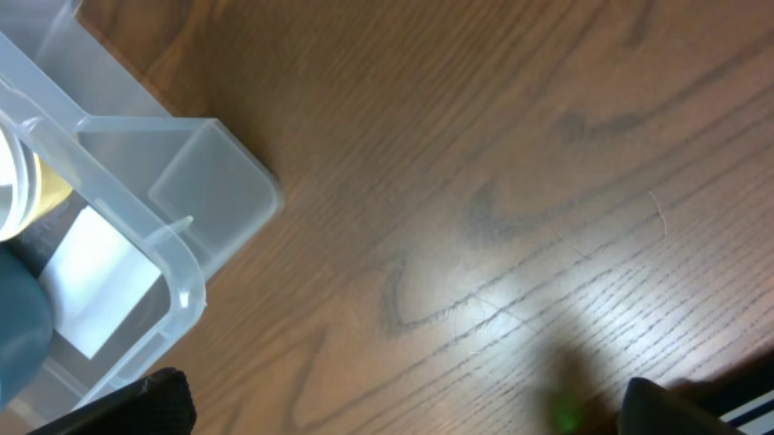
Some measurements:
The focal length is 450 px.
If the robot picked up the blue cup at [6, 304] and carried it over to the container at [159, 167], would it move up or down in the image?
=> up
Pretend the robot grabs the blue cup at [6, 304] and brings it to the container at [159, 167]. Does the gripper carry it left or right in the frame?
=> right
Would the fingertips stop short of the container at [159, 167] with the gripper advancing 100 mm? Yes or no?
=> yes
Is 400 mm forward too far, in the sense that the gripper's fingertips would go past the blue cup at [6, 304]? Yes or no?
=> yes
